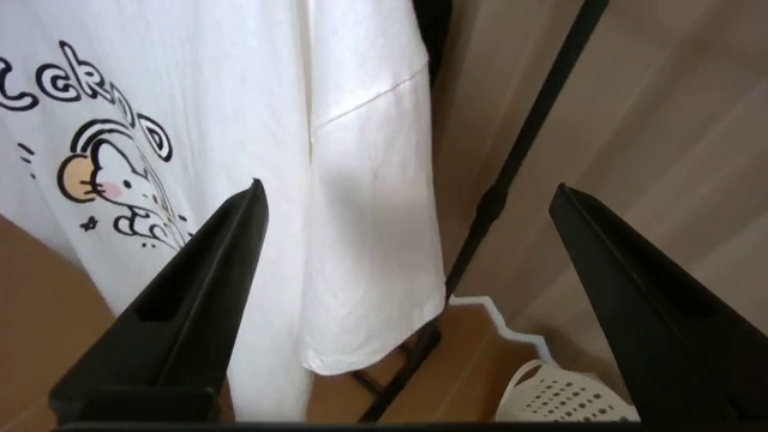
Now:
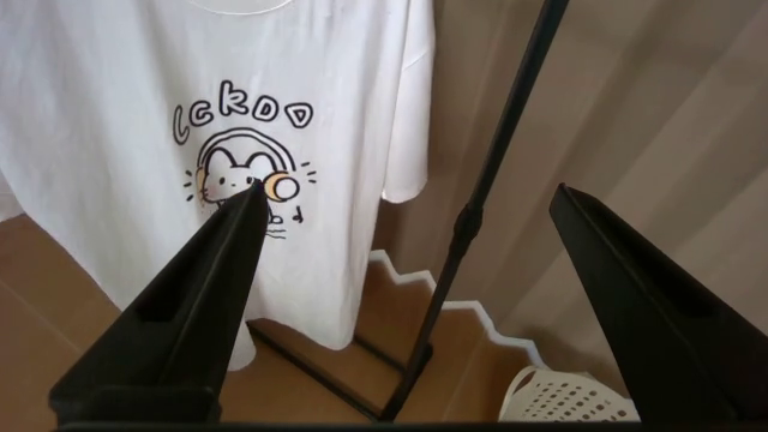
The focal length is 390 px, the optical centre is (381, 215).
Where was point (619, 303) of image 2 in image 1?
on the gripper
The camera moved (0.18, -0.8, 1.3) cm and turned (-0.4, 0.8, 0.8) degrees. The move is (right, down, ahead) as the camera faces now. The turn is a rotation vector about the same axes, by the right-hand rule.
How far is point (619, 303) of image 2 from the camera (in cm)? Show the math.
In image 1: it moves with the camera, so can't triangulate
Depth by eye ≈ 11.2 cm
